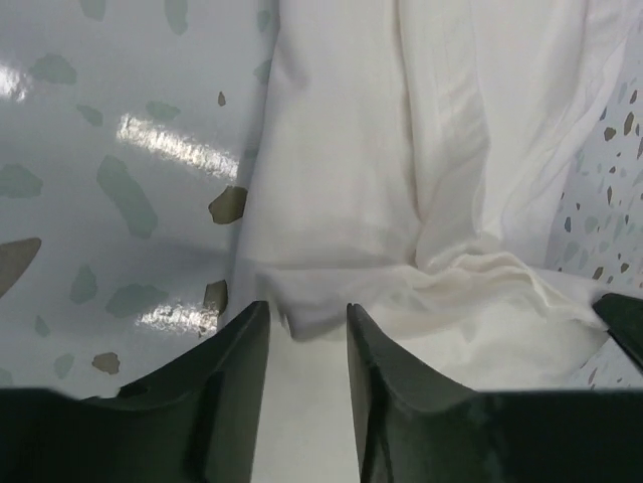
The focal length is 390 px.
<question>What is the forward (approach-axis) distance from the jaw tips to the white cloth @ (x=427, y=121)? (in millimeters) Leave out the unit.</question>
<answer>92</answer>
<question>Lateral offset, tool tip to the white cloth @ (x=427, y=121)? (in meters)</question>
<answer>0.058 to the right</answer>
